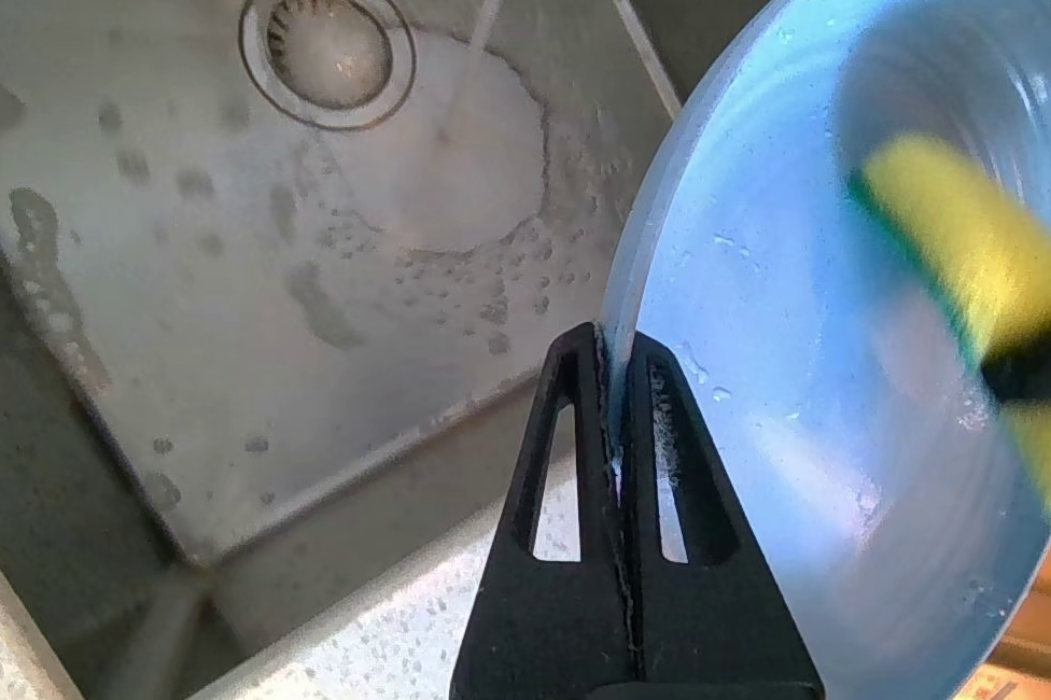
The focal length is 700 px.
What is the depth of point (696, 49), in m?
0.516
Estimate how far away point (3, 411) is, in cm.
28.6
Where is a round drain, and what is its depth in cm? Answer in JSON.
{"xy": [328, 53], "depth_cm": 46.6}
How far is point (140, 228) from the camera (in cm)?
41.3
